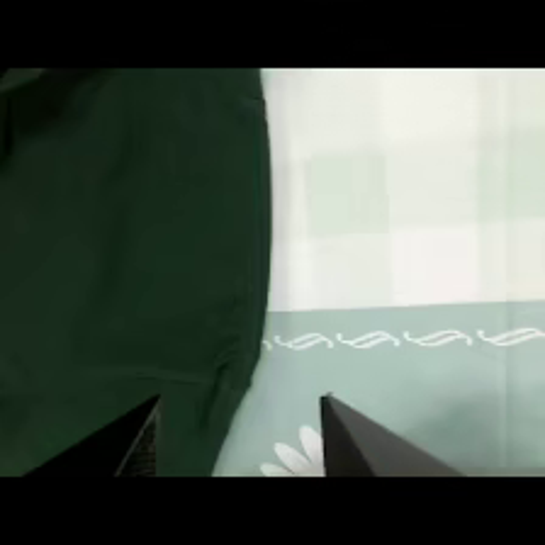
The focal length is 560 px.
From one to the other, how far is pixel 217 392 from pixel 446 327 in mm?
146

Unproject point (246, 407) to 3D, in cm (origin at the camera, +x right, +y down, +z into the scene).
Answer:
(0.7, 6.7, 35.6)

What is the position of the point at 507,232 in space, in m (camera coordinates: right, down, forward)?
(0.136, -0.035, 0.281)

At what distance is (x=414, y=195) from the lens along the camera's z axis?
0.943 ft

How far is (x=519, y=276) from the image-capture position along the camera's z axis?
0.29 m

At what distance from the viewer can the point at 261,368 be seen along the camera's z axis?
342 mm

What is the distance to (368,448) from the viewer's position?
0.489 ft

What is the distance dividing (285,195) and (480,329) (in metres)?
0.13

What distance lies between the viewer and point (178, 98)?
0.30m

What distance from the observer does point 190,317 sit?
13.52 inches

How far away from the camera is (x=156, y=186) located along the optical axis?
322 mm

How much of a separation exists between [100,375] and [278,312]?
0.456 ft

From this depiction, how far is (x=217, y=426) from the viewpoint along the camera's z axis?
1.219 feet

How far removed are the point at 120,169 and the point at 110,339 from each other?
4.43 inches

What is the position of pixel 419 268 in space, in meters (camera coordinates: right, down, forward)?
(0.099, -0.018, 0.300)

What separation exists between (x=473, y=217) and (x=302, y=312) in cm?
10.3

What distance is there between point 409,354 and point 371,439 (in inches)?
6.74

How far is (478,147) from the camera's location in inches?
10.66
